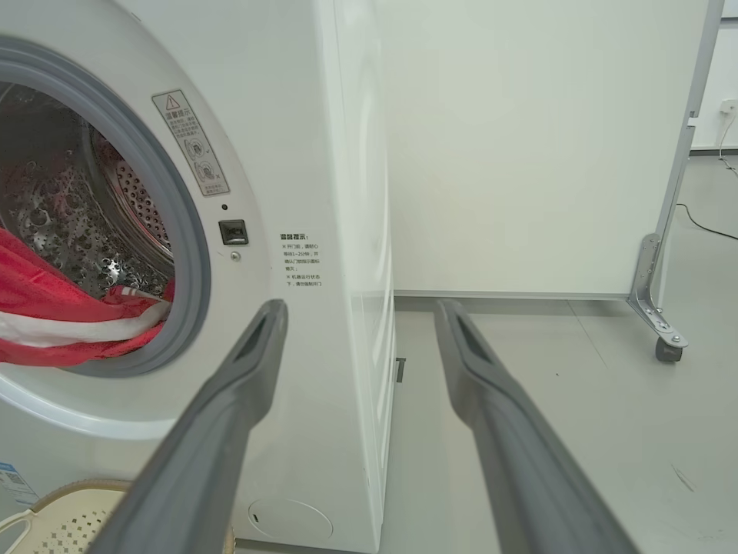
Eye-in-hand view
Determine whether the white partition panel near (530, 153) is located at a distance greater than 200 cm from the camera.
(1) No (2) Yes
1
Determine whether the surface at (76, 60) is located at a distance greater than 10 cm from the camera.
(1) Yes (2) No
1
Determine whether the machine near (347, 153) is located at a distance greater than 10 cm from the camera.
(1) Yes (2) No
1
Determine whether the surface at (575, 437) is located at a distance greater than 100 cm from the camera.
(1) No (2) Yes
1
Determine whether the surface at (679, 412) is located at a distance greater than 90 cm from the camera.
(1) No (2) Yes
1
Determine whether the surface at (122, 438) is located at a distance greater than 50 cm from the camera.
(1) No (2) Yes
1
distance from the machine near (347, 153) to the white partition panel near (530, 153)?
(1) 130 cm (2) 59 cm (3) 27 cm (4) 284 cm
2
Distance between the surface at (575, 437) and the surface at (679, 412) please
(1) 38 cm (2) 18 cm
2
